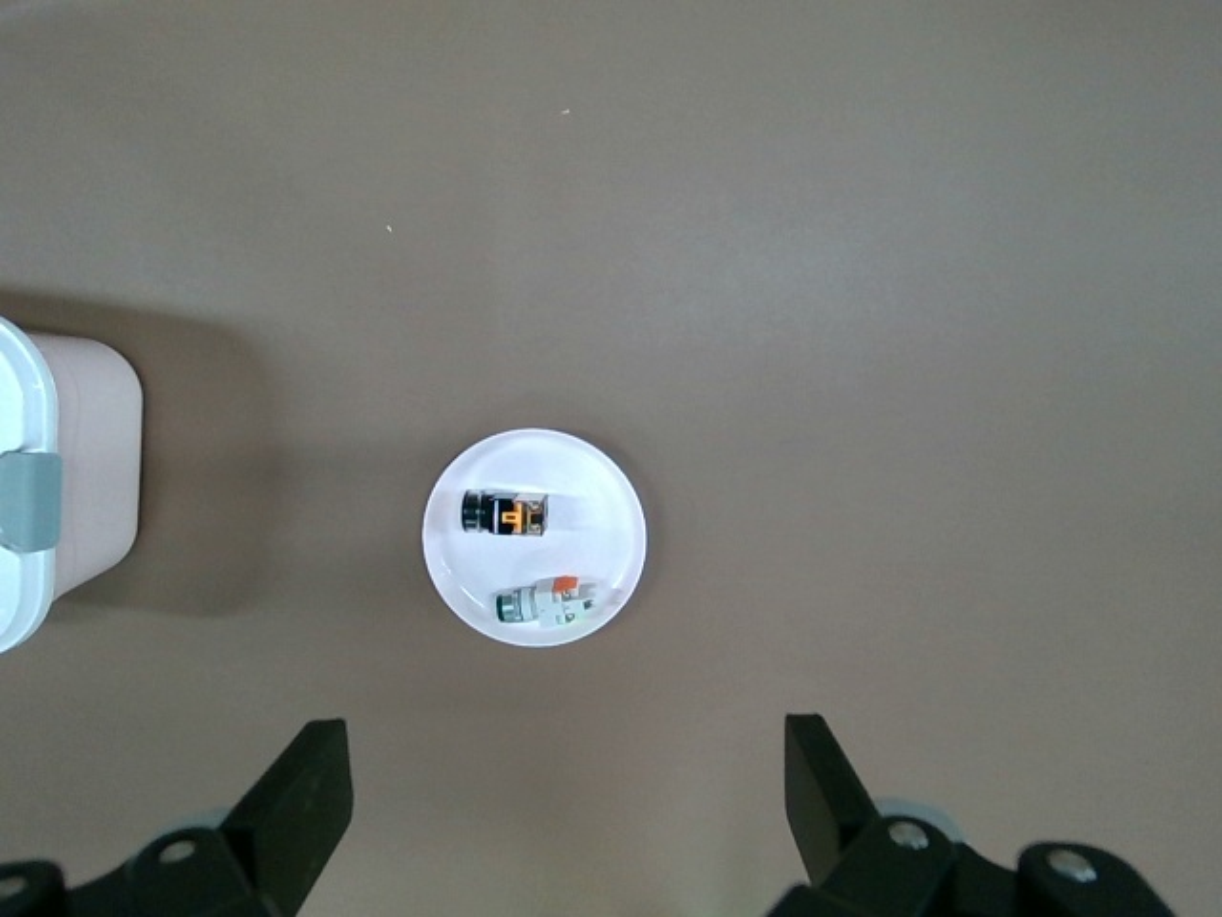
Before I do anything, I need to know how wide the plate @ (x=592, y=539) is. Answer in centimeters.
18.5 cm
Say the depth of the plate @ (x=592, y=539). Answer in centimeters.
61.9 cm
